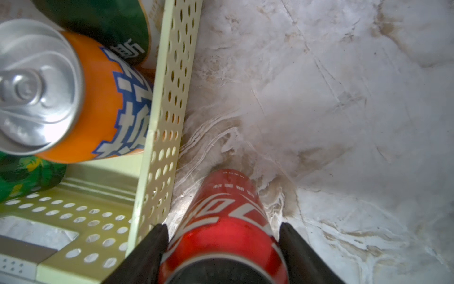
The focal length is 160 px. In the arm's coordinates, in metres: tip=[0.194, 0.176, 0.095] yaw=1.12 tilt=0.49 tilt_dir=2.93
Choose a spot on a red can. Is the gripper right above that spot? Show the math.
Red can: pixel (223, 247)
Going straight down, the gripper lands at: (233, 190)
Offset right in the image ≈ 0.002 m
Offset up in the image ≈ 0.007 m (as if seen from straight overhead; perspective puts the point's pixel below the landing spot)
Image right, in the arm's axes = (cos(yaw), sin(yaw)) = (cos(1.12), sin(1.12)) = (0.436, 0.900)
Image up, in the arm's axes = (-sin(yaw), cos(yaw)) = (-0.900, 0.436)
Move = offset right · image right + offset up · image up = 0.002 · (0.436, 0.900) + 0.007 · (-0.900, 0.436) = (-0.005, 0.005) m
Goal = tip + move = (0.194, 0.176) + (-0.005, 0.005) = (0.189, 0.181) m
Distance to move = √((-0.005)² + 0.005²) = 0.007 m
Lined up (within 0.02 m)? 0.007 < 0.02, so yes
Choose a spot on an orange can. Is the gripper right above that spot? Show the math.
Orange can: pixel (76, 103)
Going straight down, the gripper lands at: (233, 190)
Offset right in the image ≈ -0.060 m
Offset up in the image ≈ 0.065 m
Image right, in the arm's axes = (cos(yaw), sin(yaw)) = (cos(1.12), sin(1.12)) = (0.436, 0.900)
Image up, in the arm's axes = (-sin(yaw), cos(yaw)) = (-0.900, 0.436)
Move = offset right · image right + offset up · image up = -0.060 · (0.436, 0.900) + 0.065 · (-0.900, 0.436) = (-0.085, -0.026) m
Goal = tip + move = (0.194, 0.176) + (-0.085, -0.026) = (0.109, 0.150) m
Distance to move = √((-0.085)² + (-0.026)²) = 0.089 m
Lined up (within 0.02 m)? 0.089 ≥ 0.02, so no
